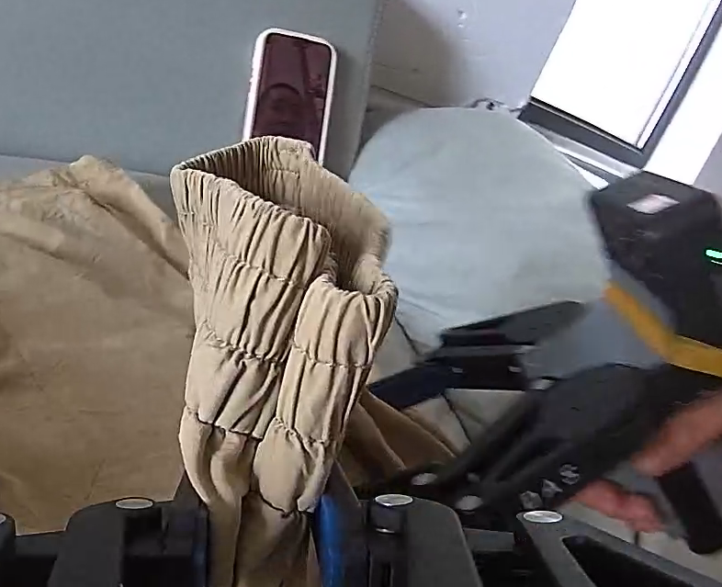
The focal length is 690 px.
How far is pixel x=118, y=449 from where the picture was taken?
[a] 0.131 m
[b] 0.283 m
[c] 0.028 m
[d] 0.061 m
[b] 0.283 m
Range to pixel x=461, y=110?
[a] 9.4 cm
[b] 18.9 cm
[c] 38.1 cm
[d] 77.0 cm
[d] 77.0 cm
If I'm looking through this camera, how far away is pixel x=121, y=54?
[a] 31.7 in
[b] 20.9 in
[b] 20.9 in
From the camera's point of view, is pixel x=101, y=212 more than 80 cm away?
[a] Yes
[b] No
[b] No
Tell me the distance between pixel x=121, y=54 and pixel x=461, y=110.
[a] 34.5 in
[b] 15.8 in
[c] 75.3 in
[b] 15.8 in
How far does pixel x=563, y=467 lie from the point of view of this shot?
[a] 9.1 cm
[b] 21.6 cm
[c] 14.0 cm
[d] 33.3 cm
[b] 21.6 cm
